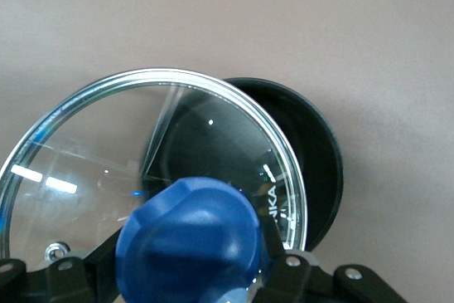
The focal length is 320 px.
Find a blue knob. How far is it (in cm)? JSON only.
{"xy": [189, 246], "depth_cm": 12.7}
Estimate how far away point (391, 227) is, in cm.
36.3
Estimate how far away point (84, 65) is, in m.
0.332
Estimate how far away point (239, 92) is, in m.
0.216
